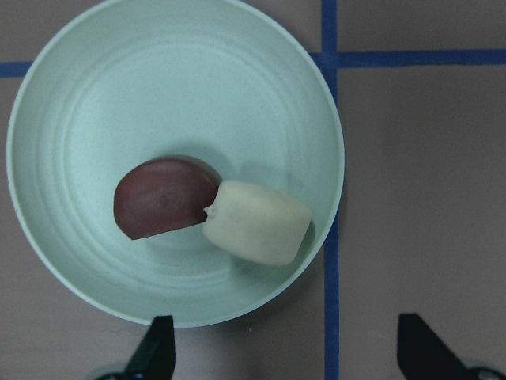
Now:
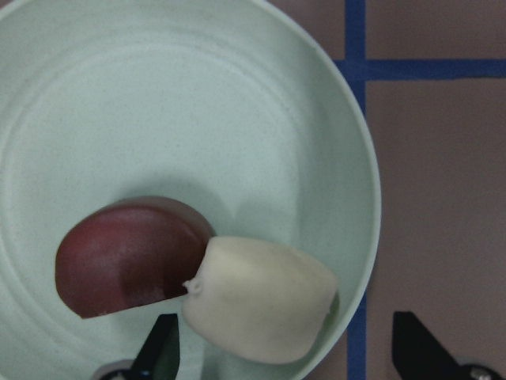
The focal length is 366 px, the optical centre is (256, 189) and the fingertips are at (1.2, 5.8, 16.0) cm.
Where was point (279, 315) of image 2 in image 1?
[269, 228]
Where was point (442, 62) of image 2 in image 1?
[395, 54]
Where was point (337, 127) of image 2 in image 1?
[314, 103]
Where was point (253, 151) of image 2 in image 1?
[252, 122]
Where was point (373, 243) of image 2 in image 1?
[338, 187]
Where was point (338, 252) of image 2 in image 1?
[315, 196]
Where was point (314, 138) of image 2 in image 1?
[297, 112]
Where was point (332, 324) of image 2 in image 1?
[310, 246]
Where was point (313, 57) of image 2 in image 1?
[295, 51]
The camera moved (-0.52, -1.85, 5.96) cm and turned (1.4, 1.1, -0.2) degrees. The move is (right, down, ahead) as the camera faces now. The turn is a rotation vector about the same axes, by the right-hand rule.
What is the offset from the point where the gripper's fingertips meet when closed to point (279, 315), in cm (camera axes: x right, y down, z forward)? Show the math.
Match in image 1: (269, 228)
Lens distortion: small
Without the rotation = (269, 228) rotated by (-1.4, -1.1, 0.2) degrees = (262, 237)
Parallax in y = 237 - 315 = -78 px
Pixels from centre = 237 - 189 = 48 px
Depth = (focal length · move down - pixels from centre · move ahead) / parallax = (366 · (-1.85) - 48 · 5.96) / (-78) = (-677.1 - 286.08) / (-78) = -963.18 / (-78) = 12.3 cm
Right of the camera = (x - centre x) · depth / focal length = (279 - 256) · 12.3 / 366 = 0.8 cm
Down from the camera = (y - centre y) · depth / focal length = (315 - 189) · 12.3 / 366 = 4.2 cm
From the fingertips = (right, down, depth) - fingertips = (0.8, 4.2, 12.3) - (1.2, 5.8, 16.0) = (-0.4, -1.6, -3.7) cm
If I closed now, would that point be between the fingertips? no
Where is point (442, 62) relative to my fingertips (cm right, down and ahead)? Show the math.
Match in image 1: (395, 54)
Lens distortion: small
Without the rotation = (395, 54) rotated by (-1.4, -1.1, 0.2) degrees = (386, 65)
Parallax in x = 386 - 442 = -56 px
Pixels from centre = 386 - 256 = 130 px
Depth = (focal length · move right - pixels from centre · move ahead) / parallax = (366 · (-0.52) - 130 · 5.96) / (-56) = (-190.32 - 774.8) / (-56) = -965.12 / (-56) = 17.2 cm
Right of the camera = (x - centre x) · depth / focal length = (442 - 256) · 17.2 / 366 = 8.7 cm
Down from the camera = (y - centre y) · depth / focal length = (62 - 189) · 17.2 / 366 = -6.0 cm
From the fingertips = (right, down, depth) - fingertips = (8.7, -6.0, 17.2) - (1.2, 5.8, 16.0) = (7.5, -11.8, 1.2) cm
If I closed now, would that point be between the fingertips? no
